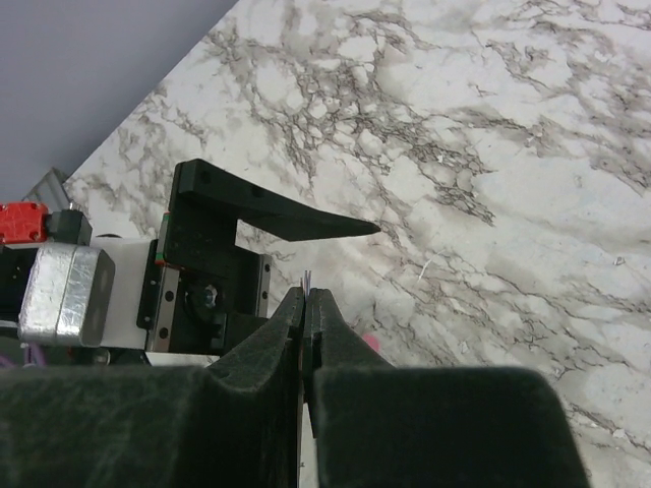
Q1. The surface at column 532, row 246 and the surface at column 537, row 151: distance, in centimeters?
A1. roughly 9.6 centimeters

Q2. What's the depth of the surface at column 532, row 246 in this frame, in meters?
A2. roughly 0.356 meters

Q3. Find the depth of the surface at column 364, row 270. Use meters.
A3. roughly 0.408 meters

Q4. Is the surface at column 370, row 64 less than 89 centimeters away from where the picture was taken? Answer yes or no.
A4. yes

